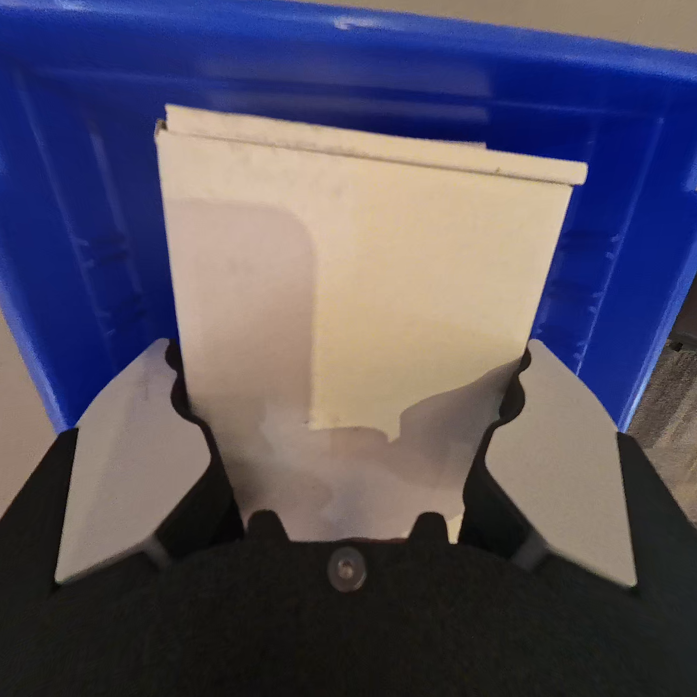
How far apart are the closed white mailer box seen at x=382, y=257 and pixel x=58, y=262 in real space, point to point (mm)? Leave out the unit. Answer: 92
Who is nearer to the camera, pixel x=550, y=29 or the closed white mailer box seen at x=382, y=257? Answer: closed white mailer box seen at x=382, y=257
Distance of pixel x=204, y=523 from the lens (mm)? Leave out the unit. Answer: 68
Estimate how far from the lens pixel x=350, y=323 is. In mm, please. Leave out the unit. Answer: 91
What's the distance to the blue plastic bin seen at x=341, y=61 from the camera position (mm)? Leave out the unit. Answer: 80
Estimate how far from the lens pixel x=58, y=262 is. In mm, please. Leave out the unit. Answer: 92
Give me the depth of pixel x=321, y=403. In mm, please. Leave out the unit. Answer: 101
